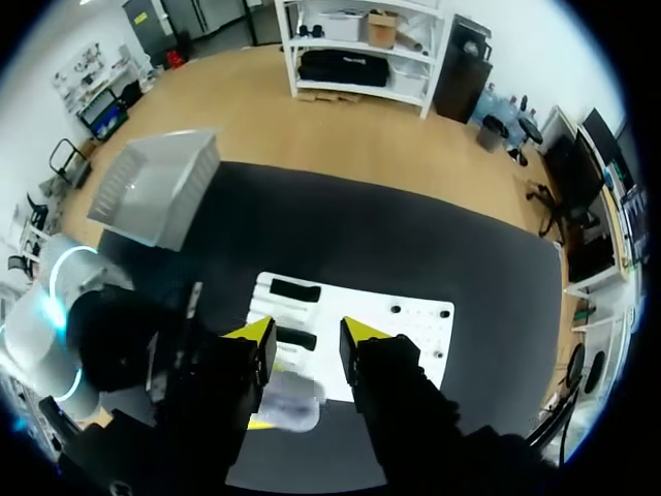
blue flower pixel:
Not in view
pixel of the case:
(290, 399)
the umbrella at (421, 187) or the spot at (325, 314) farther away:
Umbrella not visible
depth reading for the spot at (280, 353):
26.7 cm
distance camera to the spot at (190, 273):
32.2 cm
